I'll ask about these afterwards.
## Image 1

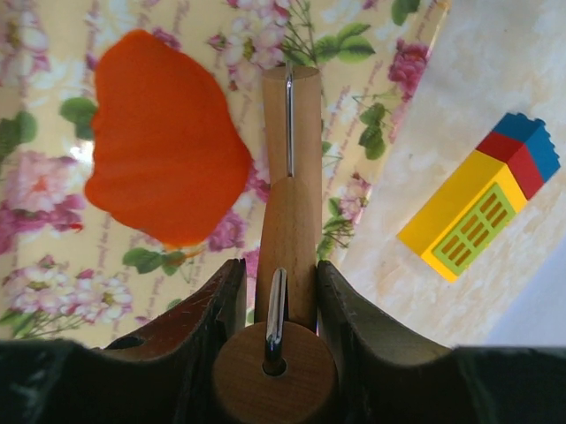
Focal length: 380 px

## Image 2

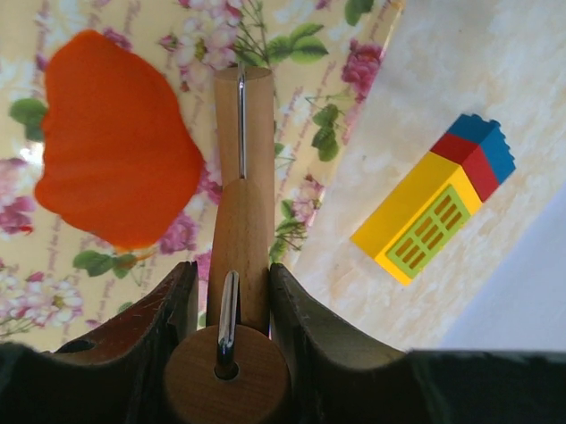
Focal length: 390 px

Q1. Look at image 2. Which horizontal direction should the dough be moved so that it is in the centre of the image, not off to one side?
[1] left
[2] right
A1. [2]

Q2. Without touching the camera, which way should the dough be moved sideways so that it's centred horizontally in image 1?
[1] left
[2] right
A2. [2]

